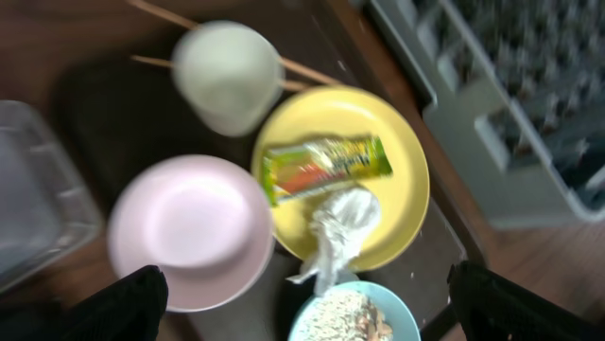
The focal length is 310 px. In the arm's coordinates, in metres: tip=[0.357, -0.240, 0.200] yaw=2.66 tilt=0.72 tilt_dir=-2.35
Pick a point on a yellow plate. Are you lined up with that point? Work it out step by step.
Yellow plate: pixel (343, 112)
Going straight down, the gripper lands at: (252, 254)
Gap right in the picture ≈ 0.093 m
Gap up in the picture ≈ 0.148 m
Picture right, in the arm's axes = (cos(yaw), sin(yaw)) = (cos(2.66), sin(2.66)) = (-0.886, 0.463)
Picture up, in the arm's axes = (-sin(yaw), cos(yaw)) = (-0.463, -0.886)
Move = gap right * picture right + gap up * picture up = 0.093 * (-0.886, 0.463) + 0.148 * (-0.463, -0.886) = (-0.151, -0.088) m
New position = tip + move = (0.357, -0.240) + (-0.151, -0.088) = (0.206, -0.328) m
Distance to move = sqrt((-0.151)^2 + (-0.088)^2) = 0.175 m
Lined up (within 0.02 m)? 0.175 >= 0.02, so no
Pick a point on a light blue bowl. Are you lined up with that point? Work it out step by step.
Light blue bowl: pixel (389, 303)
Going straight down, the gripper lands at: (252, 254)
Gap right in the picture ≈ 0.125 m
Gap up in the picture ≈ -0.042 m
Picture right, in the arm's axes = (cos(yaw), sin(yaw)) = (cos(2.66), sin(2.66)) = (-0.886, 0.463)
Picture up, in the arm's axes = (-sin(yaw), cos(yaw)) = (-0.463, -0.886)
Move = gap right * picture right + gap up * picture up = 0.125 * (-0.886, 0.463) + (-0.042) * (-0.463, -0.886) = (-0.091, 0.095) m
New position = tip + move = (0.357, -0.240) + (-0.091, 0.095) = (0.266, -0.145) m
Distance to move = sqrt((-0.091)^2 + 0.095^2) = 0.132 m
Lined up (within 0.02 m)? 0.132 >= 0.02, so no
